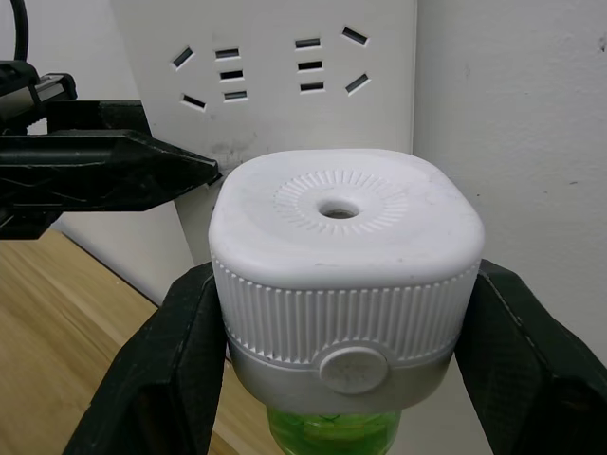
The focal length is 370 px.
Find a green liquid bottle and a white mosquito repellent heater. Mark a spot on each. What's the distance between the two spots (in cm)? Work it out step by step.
Green liquid bottle: pixel (332, 431), depth: about 9.1 cm
White mosquito repellent heater: pixel (341, 257), depth: about 6.3 cm
Offset across the image: about 4.5 cm
Depth offset = 9.1 - 6.3 = 2.8 cm
Distance = sqrt(offset across the image^2 + depth offset^2) = sqrt(4.5^2 + 2.8^2) = 5.3 cm
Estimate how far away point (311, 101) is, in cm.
12.4
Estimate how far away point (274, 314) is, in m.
0.066
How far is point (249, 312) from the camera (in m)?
0.069
